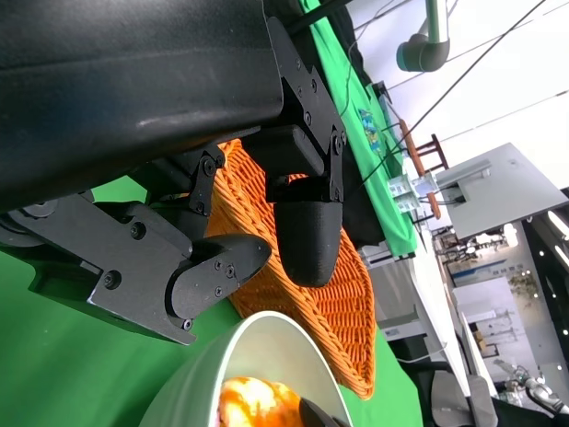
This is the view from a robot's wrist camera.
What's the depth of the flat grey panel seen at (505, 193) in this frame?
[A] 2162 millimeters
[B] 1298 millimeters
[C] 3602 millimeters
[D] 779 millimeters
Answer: B
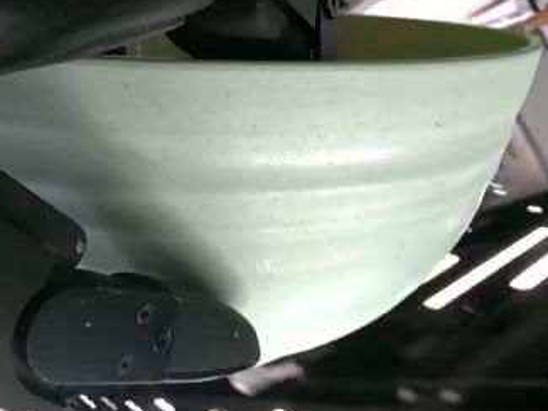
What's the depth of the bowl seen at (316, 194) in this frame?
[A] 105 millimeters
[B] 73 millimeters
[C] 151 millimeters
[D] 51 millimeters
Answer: C
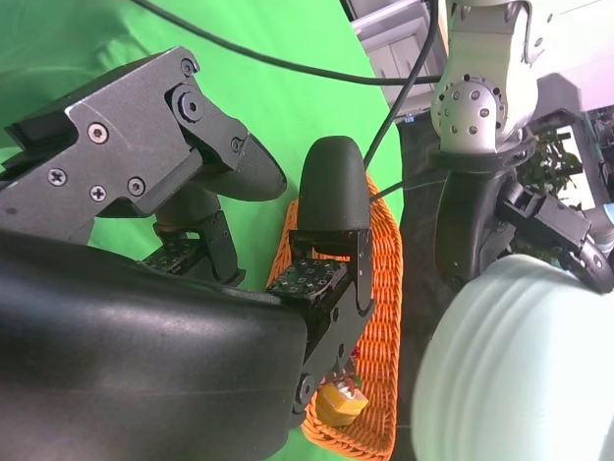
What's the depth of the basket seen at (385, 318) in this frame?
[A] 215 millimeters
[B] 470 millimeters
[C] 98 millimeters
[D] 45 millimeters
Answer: B
